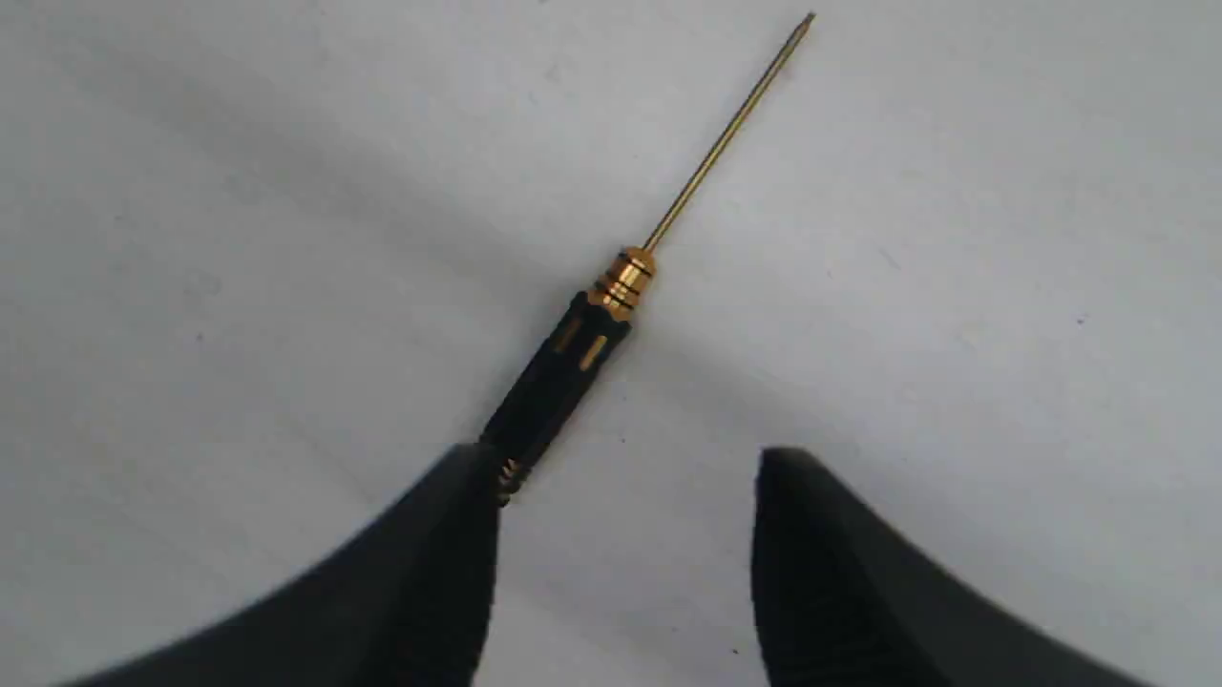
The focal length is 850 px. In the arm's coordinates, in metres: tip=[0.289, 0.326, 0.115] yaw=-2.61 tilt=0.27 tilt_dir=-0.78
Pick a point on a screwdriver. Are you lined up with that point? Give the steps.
Screwdriver: at (528, 421)
Spot straight below the gripper: (653, 360)
Gap right in the picture ≈ -0.037 m
Gap up in the picture ≈ -0.017 m
Picture right, in the arm's axes = (cos(yaw), sin(yaw)) = (cos(-2.61), sin(-2.61)) = (-0.862, -0.507)
Picture up, in the arm's axes = (-sin(yaw), cos(yaw)) = (0.507, -0.862)
Move = gap right * picture right + gap up * picture up = -0.037 * (-0.862, -0.507) + (-0.017) * (0.507, -0.862) = (0.023, 0.033) m
Target = tip + move = (0.289, 0.326) + (0.023, 0.033) = (0.312, 0.359) m
Length of the move = sqrt(0.023^2 + 0.033^2) = 0.040 m
Lined up (within 0.02 m)? 0.040 >= 0.02, so no
